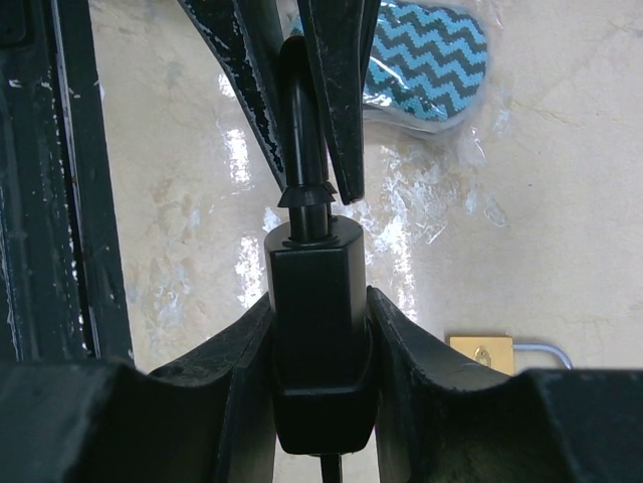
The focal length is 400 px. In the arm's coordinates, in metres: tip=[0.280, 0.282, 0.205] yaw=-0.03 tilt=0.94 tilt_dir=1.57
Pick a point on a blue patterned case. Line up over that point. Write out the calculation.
Blue patterned case: pixel (429, 55)
Going straight down, the gripper lands at: (325, 295)
Error right in the picture ≈ 0.065 m
Error up in the picture ≈ 0.159 m
Picture right, in the arm's axes = (cos(yaw), sin(yaw)) = (cos(-0.03), sin(-0.03)) = (1.000, -0.030)
Picture up, in the arm's axes = (-sin(yaw), cos(yaw)) = (0.030, 1.000)
Move = error right × picture right + error up × picture up = 0.065 × (1.000, -0.030) + 0.159 × (0.030, 1.000) = (0.070, 0.157) m
Target = tip + move = (0.280, 0.282) + (0.070, 0.157) = (0.350, 0.439) m
Length of the move = √(0.070² + 0.157²) = 0.172 m
Lined up before moving (within 0.02 m)? 0.172 ≥ 0.02, so no
